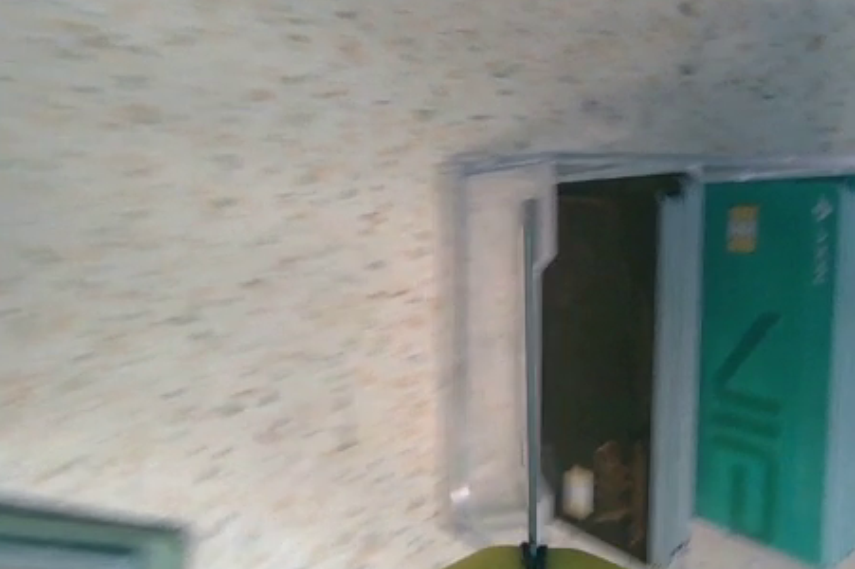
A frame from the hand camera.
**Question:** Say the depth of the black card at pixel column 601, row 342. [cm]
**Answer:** The depth is 17.8 cm.

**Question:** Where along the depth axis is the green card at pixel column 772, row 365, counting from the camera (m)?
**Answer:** Its depth is about 0.170 m.

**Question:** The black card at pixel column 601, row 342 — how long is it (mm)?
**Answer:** Somewhere around 86 mm.

